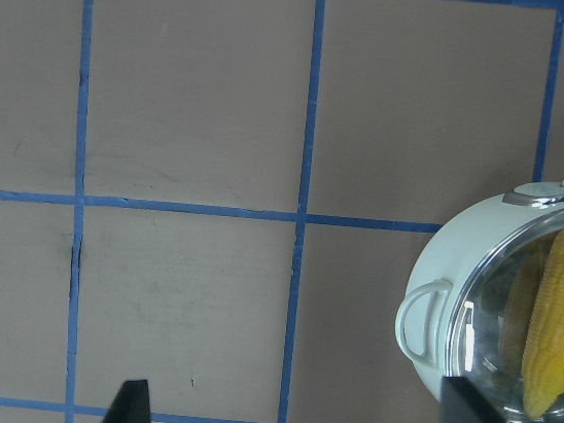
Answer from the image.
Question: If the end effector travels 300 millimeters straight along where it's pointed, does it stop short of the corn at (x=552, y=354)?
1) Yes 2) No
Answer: 2

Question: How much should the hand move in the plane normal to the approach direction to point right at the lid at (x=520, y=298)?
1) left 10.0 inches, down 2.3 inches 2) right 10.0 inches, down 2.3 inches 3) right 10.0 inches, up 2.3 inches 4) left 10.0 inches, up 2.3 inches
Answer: 2

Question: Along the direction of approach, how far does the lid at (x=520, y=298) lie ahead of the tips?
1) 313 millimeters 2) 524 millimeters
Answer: 1

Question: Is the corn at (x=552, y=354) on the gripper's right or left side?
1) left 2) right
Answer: 2

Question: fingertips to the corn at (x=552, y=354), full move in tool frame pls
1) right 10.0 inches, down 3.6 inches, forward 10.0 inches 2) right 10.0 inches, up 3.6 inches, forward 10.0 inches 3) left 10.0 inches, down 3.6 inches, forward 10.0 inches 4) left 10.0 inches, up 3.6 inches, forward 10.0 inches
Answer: 1

